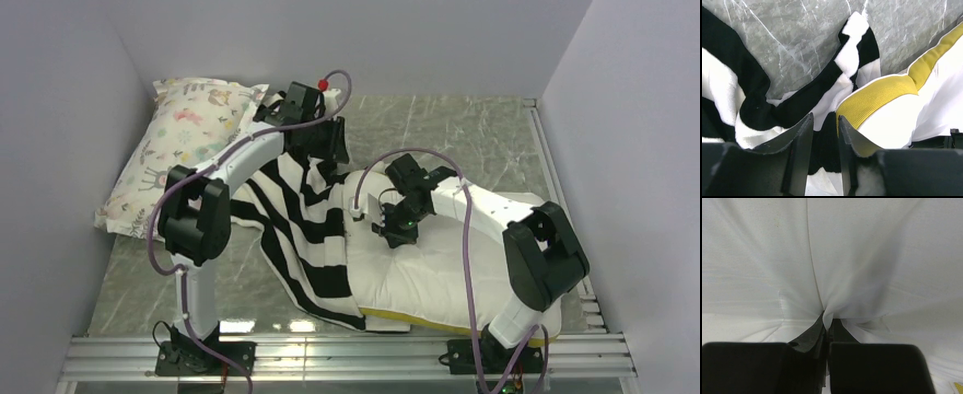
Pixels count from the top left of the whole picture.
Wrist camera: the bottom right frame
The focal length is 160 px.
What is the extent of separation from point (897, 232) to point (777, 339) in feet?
0.547

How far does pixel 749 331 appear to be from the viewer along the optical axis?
19.7 cm

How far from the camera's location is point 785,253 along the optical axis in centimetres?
15.1

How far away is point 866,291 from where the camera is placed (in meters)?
0.155

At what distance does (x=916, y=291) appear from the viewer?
0.507ft

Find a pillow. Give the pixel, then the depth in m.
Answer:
(865, 259), 0.145 m

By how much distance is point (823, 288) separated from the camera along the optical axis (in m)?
0.161

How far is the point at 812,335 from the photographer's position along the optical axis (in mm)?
88

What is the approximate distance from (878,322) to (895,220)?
0.326 ft

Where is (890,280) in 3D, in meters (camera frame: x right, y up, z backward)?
(0.051, 0.014, -0.151)

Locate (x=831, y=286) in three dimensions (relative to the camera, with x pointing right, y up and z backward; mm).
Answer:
(-5, 9, -158)

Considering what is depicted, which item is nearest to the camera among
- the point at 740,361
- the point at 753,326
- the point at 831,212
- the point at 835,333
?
the point at 740,361

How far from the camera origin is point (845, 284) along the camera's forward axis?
0.504ft

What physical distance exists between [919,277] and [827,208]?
0.335 feet

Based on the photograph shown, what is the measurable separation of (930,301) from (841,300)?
0.090m

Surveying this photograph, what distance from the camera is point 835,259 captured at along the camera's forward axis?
0.485 feet

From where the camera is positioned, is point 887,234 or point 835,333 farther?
point 887,234

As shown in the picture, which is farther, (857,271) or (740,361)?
(857,271)
